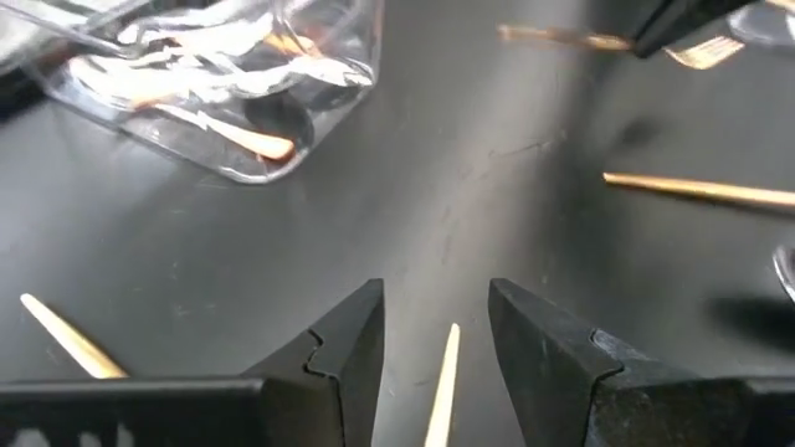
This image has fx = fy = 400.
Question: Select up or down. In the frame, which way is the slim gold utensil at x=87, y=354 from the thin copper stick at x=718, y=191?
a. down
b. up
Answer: a.

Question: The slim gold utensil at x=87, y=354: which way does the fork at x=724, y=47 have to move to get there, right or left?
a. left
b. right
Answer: a.

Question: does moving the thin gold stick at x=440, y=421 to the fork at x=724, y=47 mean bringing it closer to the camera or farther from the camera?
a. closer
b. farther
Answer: b.

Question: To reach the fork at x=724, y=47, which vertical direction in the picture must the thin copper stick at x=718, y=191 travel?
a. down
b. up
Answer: b.

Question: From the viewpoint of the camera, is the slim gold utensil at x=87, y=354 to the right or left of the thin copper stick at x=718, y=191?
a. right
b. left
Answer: b.

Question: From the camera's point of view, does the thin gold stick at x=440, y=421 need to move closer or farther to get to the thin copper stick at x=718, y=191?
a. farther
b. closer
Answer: a.

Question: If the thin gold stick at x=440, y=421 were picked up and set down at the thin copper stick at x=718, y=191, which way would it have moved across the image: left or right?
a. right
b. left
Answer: a.

